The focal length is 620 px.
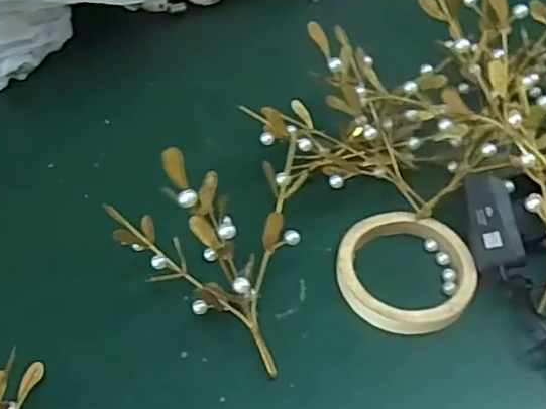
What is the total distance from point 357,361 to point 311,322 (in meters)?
0.041

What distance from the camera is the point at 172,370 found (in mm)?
429

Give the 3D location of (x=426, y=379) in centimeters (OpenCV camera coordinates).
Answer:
(10.1, 11.6, 43.2)

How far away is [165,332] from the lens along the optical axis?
443 mm

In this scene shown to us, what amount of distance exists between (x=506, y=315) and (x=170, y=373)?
0.242m

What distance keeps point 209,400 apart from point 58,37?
400mm

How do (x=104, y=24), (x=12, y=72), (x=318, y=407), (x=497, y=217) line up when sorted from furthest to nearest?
(x=104, y=24)
(x=12, y=72)
(x=497, y=217)
(x=318, y=407)

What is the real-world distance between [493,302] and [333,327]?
11.6 cm

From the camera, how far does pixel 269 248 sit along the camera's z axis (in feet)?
1.432

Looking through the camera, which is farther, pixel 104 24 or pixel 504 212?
pixel 104 24

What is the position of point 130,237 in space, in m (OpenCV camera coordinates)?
(-0.102, 0.024, 0.438)

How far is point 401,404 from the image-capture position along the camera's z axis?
1.383 feet

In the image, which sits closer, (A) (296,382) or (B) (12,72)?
(A) (296,382)

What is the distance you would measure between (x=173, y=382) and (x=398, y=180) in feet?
0.754

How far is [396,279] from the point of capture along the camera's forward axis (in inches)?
19.14

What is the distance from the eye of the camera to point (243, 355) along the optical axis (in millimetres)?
432

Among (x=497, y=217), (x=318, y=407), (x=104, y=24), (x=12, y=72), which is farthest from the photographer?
(x=104, y=24)

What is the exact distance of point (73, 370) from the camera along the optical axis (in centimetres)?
42.2

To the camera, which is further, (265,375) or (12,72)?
(12,72)

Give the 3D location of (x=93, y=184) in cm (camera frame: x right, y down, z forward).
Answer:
(-16.0, -1.7, 53.7)

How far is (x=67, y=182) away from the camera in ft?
1.746

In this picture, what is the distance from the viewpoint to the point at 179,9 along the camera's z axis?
2.254ft

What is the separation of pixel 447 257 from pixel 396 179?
7.0 cm
